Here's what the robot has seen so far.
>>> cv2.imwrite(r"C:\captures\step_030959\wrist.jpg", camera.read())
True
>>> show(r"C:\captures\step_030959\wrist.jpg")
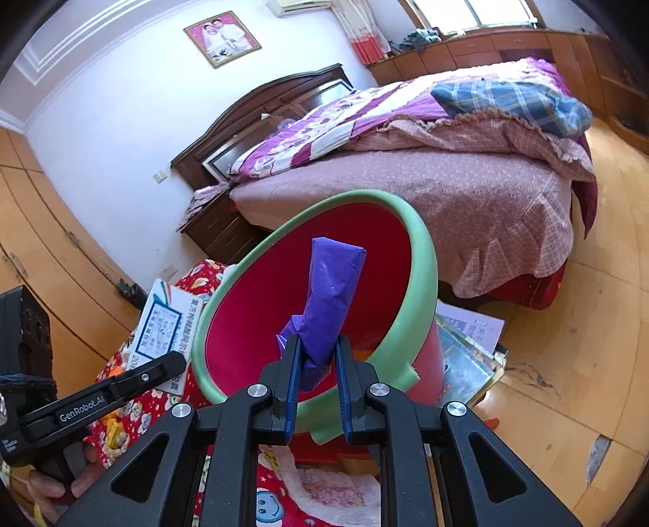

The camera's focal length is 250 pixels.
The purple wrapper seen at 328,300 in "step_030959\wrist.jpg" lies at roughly 10.8 cm from the camera.
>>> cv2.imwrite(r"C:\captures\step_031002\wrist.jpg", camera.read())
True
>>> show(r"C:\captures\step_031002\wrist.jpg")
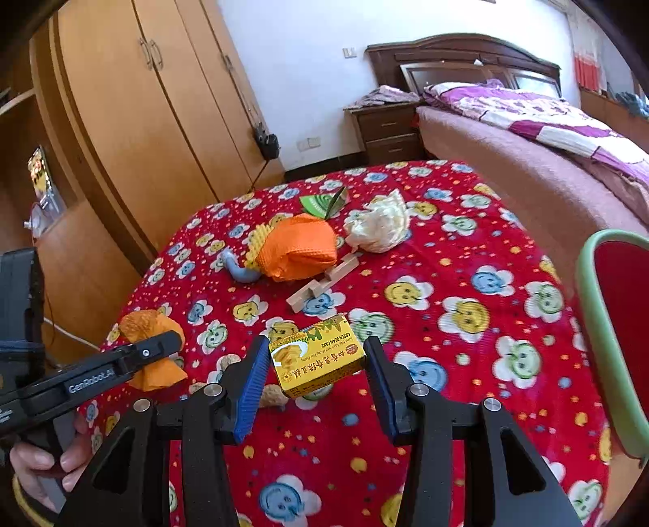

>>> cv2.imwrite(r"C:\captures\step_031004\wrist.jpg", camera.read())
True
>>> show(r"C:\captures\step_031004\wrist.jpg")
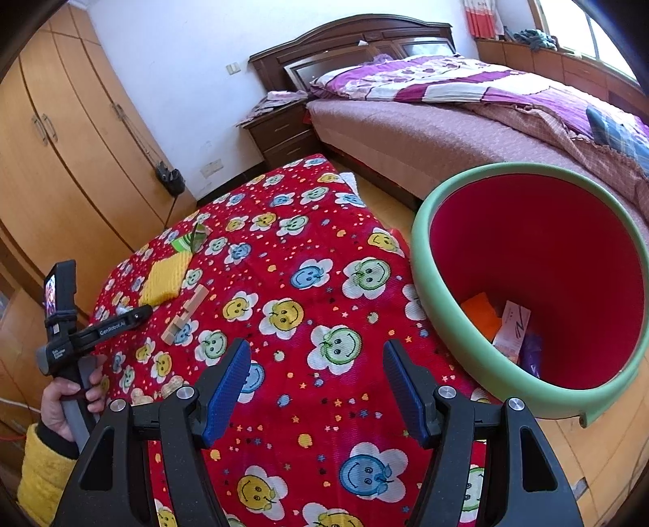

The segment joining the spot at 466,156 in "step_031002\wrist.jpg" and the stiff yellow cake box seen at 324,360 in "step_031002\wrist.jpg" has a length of 121.9 cm.
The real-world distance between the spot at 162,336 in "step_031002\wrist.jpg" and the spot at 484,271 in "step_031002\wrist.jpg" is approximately 26.9 cm.
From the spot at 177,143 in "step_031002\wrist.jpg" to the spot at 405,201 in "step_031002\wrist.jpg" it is 74.0 cm.
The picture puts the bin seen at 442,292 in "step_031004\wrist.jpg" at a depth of 13.1 cm.
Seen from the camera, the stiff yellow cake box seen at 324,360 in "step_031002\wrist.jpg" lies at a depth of 10.7 cm.
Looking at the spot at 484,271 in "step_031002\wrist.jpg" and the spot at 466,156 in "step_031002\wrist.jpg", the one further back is the spot at 466,156 in "step_031002\wrist.jpg".
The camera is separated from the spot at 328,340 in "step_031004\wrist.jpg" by 16.8 cm.
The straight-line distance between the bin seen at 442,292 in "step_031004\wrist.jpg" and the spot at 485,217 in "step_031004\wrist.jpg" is 17.0 cm.
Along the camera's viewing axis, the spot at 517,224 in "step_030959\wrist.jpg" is 32.4 cm out.
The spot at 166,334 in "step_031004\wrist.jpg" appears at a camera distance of 22.4 cm.
